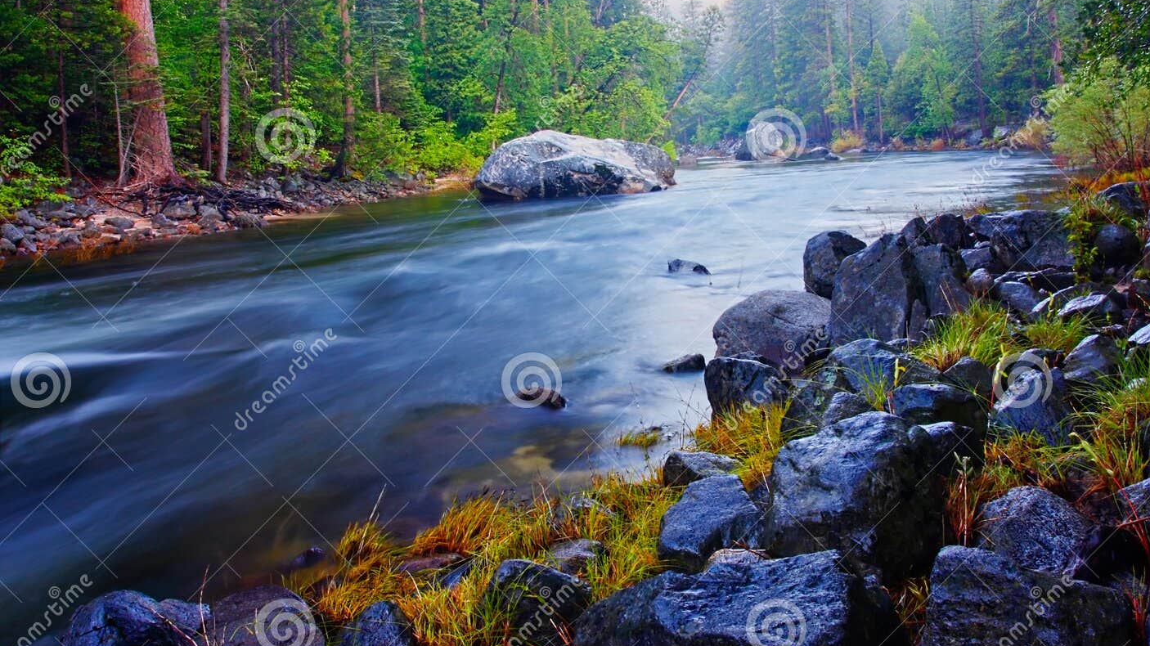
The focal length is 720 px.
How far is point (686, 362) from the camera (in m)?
6.957
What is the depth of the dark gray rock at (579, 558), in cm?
350.2
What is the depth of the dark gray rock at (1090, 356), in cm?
387.7
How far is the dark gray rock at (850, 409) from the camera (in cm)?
382.4
